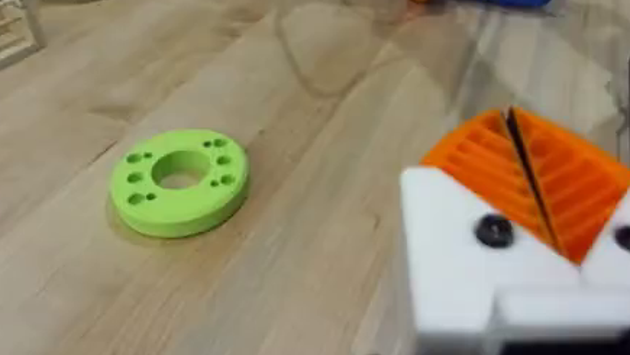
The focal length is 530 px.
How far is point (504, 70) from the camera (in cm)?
52.4
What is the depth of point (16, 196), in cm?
35.3
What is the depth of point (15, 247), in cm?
32.3
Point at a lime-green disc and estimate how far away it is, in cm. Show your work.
Location: (170, 213)
Edges: (110, 184), (246, 184)
Span in the image = 246 - 110 = 136 px
Physical span ≈ 8.6 cm
Distance = focal length × physical span / span in the image = 530 × 8.6 / 136 = 33.5 cm
